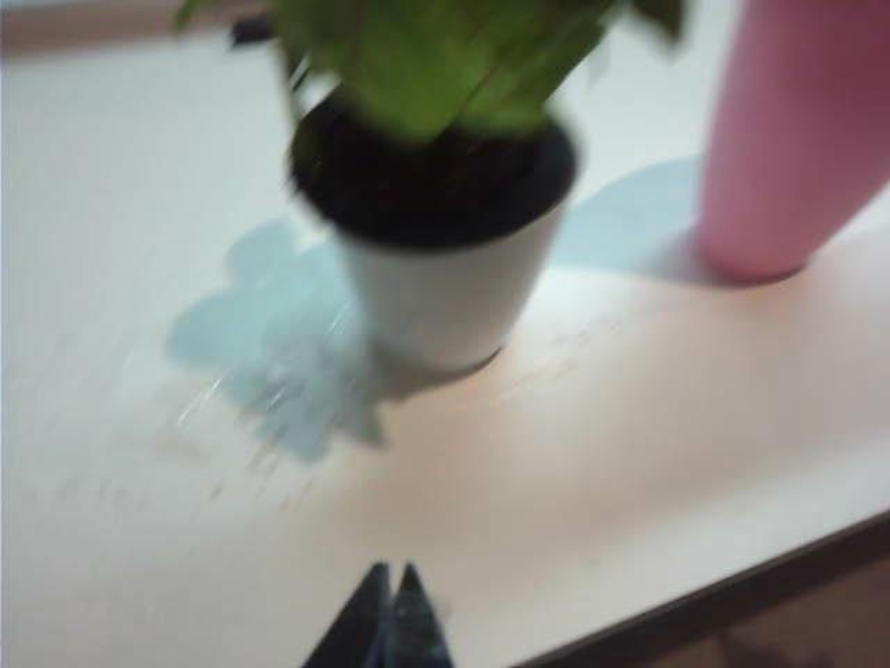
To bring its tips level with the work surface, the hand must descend 21.9 centimeters.
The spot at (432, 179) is 13.2 centimeters above the work surface.
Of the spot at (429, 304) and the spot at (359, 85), the spot at (429, 304) is lower.
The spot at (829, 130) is 13.5 centimeters above the work surface.
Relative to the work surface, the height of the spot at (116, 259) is 0.0 centimeters.
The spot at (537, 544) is 0.0 centimeters above the work surface.
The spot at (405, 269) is 11.4 centimeters above the work surface.
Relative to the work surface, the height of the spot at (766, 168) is 10.0 centimeters.
